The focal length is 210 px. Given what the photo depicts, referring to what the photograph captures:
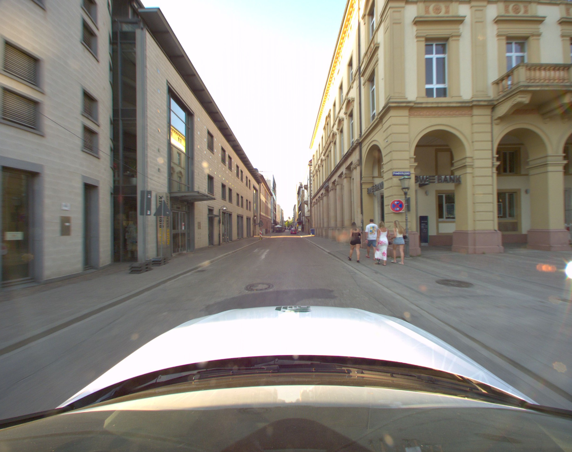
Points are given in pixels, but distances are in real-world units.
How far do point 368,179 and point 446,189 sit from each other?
17.5ft

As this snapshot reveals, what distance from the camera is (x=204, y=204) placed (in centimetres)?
1650

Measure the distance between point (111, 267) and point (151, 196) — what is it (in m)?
3.30

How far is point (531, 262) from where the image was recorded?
7.24m

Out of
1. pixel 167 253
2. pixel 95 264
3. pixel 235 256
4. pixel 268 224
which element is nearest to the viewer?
pixel 95 264

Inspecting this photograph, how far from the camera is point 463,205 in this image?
34.3 feet

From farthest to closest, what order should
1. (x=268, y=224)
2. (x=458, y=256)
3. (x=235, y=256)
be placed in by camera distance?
(x=268, y=224), (x=235, y=256), (x=458, y=256)

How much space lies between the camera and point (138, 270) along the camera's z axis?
299 inches

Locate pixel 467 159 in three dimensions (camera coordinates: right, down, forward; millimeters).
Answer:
(8454, -3071, 10202)

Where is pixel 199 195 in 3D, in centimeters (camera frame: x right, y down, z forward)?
(-555, -176, 1317)

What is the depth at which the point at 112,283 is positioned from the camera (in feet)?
20.0

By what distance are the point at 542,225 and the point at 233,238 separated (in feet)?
77.8

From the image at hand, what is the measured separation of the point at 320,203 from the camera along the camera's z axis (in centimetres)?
3480

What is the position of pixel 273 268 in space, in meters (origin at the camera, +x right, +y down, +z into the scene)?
(-0.58, 1.53, 7.55)

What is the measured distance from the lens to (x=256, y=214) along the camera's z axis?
43.8m

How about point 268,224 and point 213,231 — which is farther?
point 268,224

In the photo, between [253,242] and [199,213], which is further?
[253,242]

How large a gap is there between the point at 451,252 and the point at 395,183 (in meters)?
4.07

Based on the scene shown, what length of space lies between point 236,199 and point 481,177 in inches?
899

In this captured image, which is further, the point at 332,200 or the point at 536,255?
the point at 332,200

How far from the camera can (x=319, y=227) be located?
3459 centimetres

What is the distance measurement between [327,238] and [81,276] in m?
22.0

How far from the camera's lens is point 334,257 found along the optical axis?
34.2 feet
